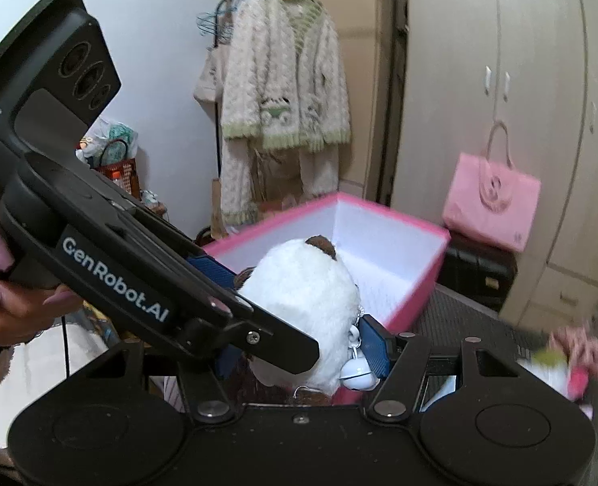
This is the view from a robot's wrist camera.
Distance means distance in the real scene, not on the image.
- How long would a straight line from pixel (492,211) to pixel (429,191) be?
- About 29.3cm apart.
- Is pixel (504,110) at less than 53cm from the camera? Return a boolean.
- False
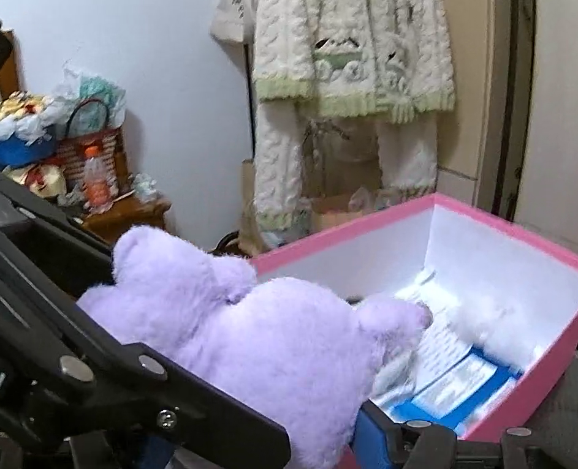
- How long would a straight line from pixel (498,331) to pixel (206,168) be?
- About 143.2cm apart.
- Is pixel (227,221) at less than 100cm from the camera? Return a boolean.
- False
